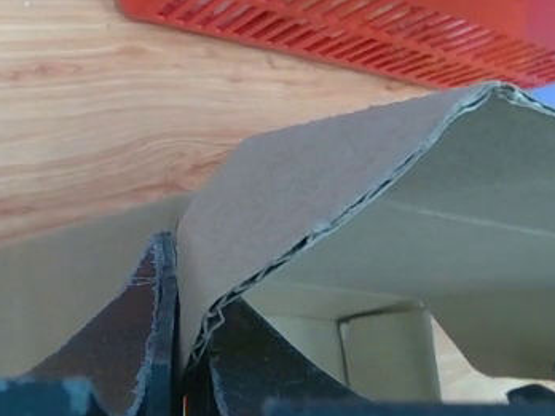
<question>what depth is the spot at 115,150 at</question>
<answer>Roughly 15 inches.</answer>
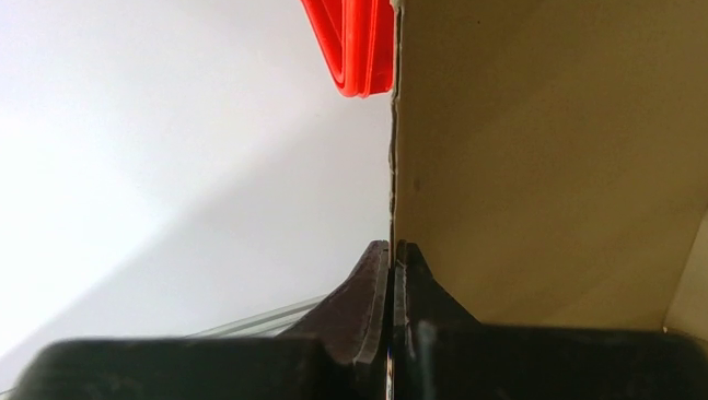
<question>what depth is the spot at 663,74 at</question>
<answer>Roughly 7 inches.</answer>
